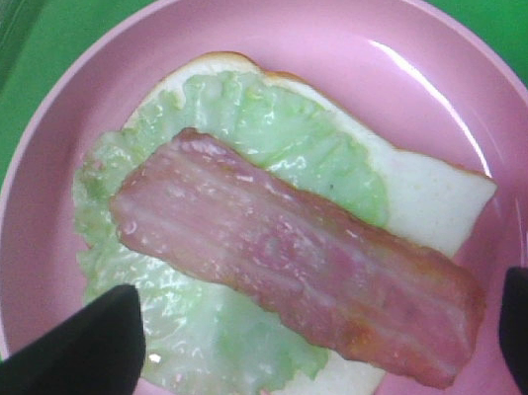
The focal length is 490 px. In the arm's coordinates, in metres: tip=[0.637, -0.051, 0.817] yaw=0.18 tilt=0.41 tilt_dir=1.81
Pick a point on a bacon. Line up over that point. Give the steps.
Bacon: at (373, 295)
Where the gripper would land: (312, 279)
Offset right in the image ≈ 0.020 m
Offset up in the image ≈ -0.005 m
Image right, in the arm's axes = (cos(yaw), sin(yaw)) = (cos(0.18), sin(0.18)) = (0.984, 0.179)
Image up, in the arm's axes = (-sin(yaw), cos(yaw)) = (-0.179, 0.984)
Move = offset right * image right + offset up * image up = 0.020 * (0.984, 0.179) + (-0.005) * (-0.179, 0.984) = (0.021, -0.001) m
Goal = tip + move = (0.637, -0.051) + (0.021, -0.001) = (0.658, -0.052) m
Distance to move = sqrt(0.021^2 + (-0.001)^2) = 0.021 m
Lined up before the move (within 0.02 m)? 0.021 >= 0.02, so no
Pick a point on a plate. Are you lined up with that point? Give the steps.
Plate: at (388, 55)
Where the gripper would land: (312, 279)
Offset right in the image ≈ 0.031 m
Offset up in the image ≈ 0.087 m
Image right, in the arm's axes = (cos(yaw), sin(yaw)) = (cos(0.18), sin(0.18)) = (0.984, 0.179)
Image up, in the arm's axes = (-sin(yaw), cos(yaw)) = (-0.179, 0.984)
Move = offset right * image right + offset up * image up = 0.031 * (0.984, 0.179) + 0.087 * (-0.179, 0.984) = (0.015, 0.091) m
Goal = tip + move = (0.637, -0.051) + (0.015, 0.091) = (0.652, 0.040) m
Distance to move = sqrt(0.015^2 + 0.091^2) = 0.092 m
Lined up (within 0.02 m)? 0.092 >= 0.02, so no
